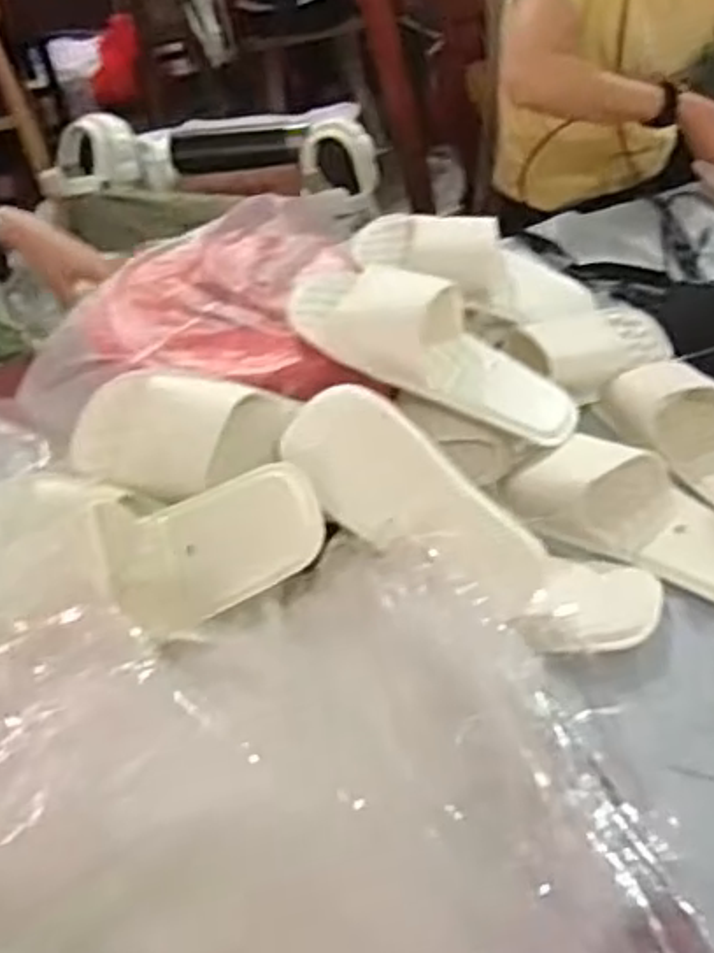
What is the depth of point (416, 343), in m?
0.82
